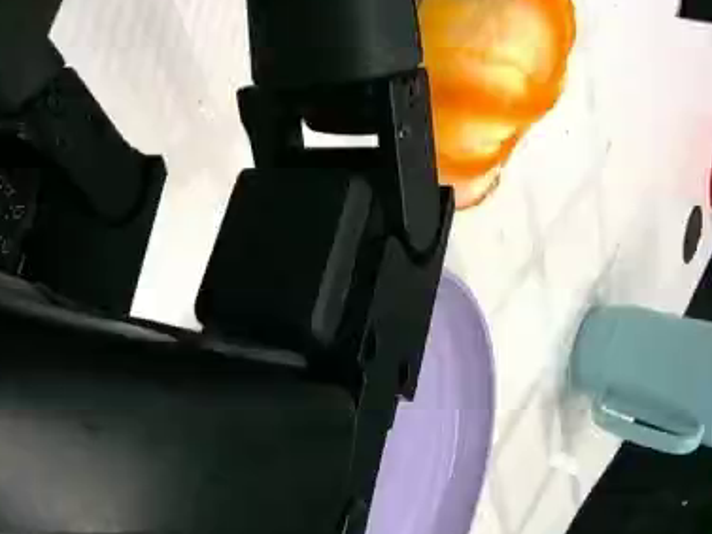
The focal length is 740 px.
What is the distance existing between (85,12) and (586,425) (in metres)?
0.500

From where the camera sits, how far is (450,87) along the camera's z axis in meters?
0.277

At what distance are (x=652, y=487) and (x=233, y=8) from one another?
2.554ft

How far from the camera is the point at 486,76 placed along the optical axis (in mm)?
275

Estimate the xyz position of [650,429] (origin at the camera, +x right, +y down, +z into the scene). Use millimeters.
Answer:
(205, 113, 516)

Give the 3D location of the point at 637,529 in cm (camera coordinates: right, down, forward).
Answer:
(31.2, 29.1, 82.6)

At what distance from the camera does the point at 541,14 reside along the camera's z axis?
0.276 meters

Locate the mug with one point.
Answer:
(665, 374)

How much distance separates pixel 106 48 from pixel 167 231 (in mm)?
59

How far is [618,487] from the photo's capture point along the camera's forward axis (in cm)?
83.5

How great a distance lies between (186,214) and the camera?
24.0cm

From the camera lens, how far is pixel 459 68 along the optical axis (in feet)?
0.902

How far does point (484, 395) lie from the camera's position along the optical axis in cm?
38.9

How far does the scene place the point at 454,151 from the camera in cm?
28.8
